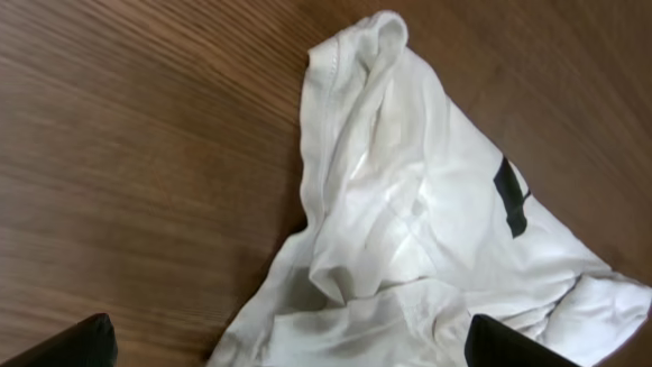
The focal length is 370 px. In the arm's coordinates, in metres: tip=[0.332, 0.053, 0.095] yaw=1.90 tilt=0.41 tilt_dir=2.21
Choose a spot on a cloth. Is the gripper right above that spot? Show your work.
Cloth: pixel (431, 246)
Where the gripper would land: (215, 205)
Gap right in the image ≈ 0.133 m
Gap up in the image ≈ -0.039 m
Image right, in the arm's axes = (cos(yaw), sin(yaw)) = (cos(1.90), sin(1.90)) = (-0.323, 0.946)
Image up, in the arm's axes = (-sin(yaw), cos(yaw)) = (-0.946, -0.323)
Move = gap right * image right + gap up * image up = 0.133 * (-0.323, 0.946) + (-0.039) * (-0.946, -0.323) = (-0.006, 0.138) m
New position = tip + move = (0.332, 0.053) + (-0.006, 0.138) = (0.326, 0.191) m
Length of the move = sqrt((-0.006)^2 + 0.138^2) = 0.138 m
Lined up (within 0.02 m)? 0.138 >= 0.02, so no
